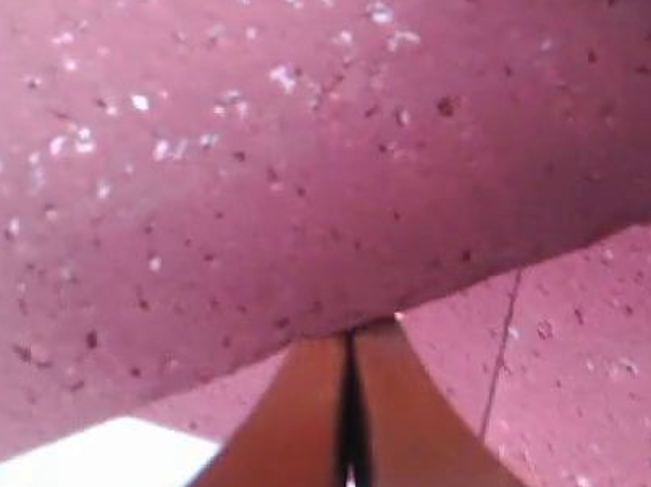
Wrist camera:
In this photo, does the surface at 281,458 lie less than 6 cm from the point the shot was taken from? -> no
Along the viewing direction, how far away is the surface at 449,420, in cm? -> approximately 8.7 cm
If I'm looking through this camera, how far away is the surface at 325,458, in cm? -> approximately 8.1 cm
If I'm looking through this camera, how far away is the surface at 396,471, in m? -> approximately 0.077 m
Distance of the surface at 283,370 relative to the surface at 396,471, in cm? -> approximately 2.5 cm
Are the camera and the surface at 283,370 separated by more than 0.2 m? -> no
